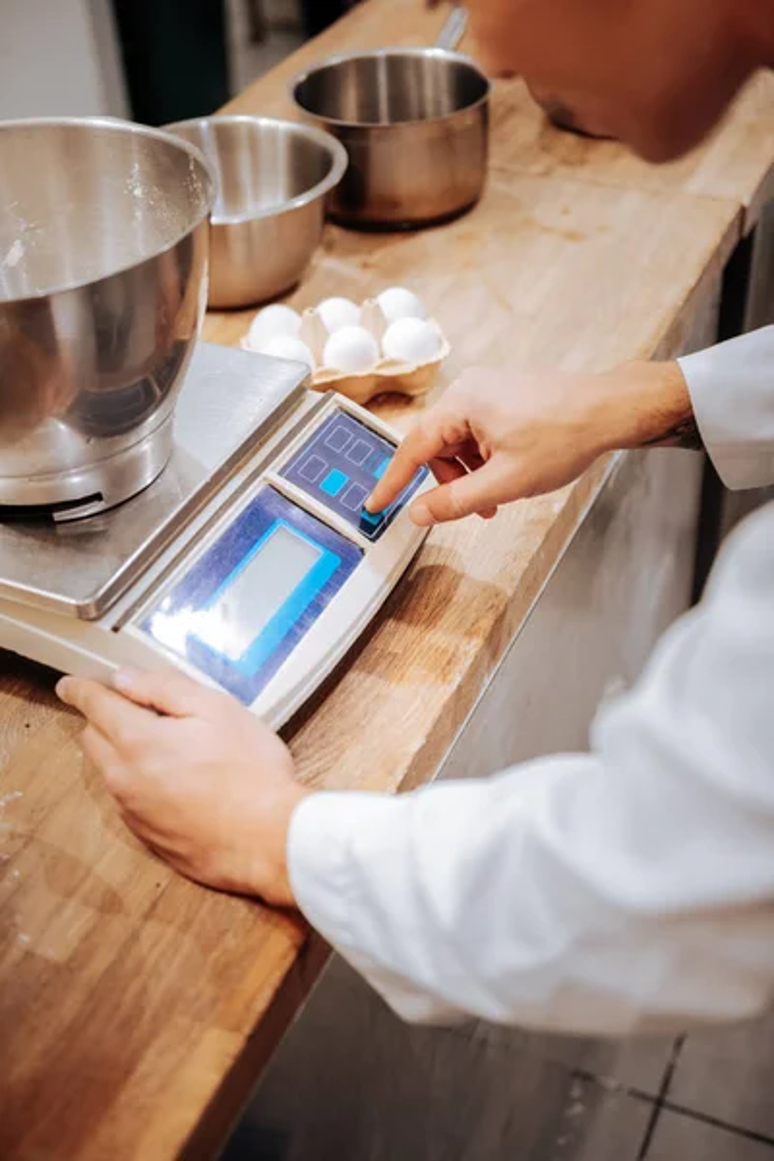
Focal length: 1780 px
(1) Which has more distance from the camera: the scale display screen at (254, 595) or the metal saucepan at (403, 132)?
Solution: The metal saucepan
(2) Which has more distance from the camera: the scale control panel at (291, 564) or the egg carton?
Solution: The egg carton
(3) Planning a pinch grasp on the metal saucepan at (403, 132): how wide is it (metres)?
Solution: 0.155 m
